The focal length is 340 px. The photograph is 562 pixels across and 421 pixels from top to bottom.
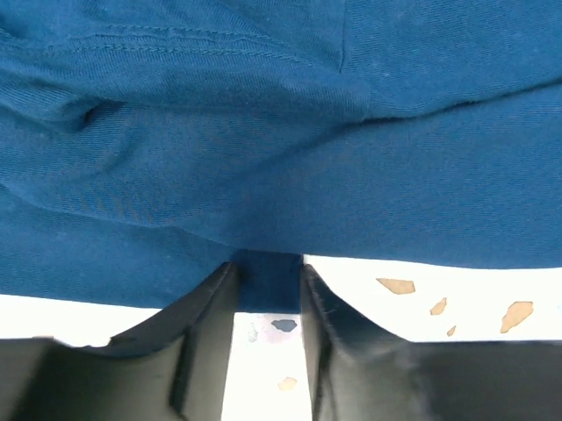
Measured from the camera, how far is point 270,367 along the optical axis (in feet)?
0.531

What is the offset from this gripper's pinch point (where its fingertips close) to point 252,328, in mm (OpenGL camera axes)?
(-8, -29, -9)

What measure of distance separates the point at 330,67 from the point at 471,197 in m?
0.079

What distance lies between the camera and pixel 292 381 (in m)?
0.164

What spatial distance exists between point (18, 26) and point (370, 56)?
11.7cm

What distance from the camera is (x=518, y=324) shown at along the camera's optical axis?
155mm

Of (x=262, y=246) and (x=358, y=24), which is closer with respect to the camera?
(x=358, y=24)

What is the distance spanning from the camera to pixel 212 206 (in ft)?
0.430

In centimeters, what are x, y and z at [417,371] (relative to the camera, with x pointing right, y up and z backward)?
(1.2, -1.5, -3.2)

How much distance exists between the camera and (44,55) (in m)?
0.100

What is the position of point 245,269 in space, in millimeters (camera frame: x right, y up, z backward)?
(-18, -24, -148)

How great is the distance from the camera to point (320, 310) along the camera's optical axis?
92mm

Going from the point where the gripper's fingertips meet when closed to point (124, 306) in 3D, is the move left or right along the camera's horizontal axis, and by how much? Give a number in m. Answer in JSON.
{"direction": "left", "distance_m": 0.064}

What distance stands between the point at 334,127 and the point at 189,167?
56 millimetres

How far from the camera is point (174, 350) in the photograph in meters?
0.062

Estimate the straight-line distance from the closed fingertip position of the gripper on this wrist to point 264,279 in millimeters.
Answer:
5

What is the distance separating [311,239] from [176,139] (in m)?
0.065

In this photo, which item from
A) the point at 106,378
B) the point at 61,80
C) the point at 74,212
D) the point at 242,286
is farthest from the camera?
the point at 242,286

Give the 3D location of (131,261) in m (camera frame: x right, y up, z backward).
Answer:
(-0.066, -0.021, -0.144)

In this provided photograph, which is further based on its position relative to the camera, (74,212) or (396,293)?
(396,293)

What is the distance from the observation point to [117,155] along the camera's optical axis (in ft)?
0.389

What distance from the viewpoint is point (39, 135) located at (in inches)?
4.63

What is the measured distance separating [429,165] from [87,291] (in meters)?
0.153

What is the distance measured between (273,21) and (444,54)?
0.203ft

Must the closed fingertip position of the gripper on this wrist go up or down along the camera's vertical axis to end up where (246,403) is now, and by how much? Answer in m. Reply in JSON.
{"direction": "down", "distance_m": 0.069}

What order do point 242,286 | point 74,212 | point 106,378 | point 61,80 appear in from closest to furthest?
point 106,378 < point 61,80 < point 74,212 < point 242,286

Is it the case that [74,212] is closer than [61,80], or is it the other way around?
[61,80]
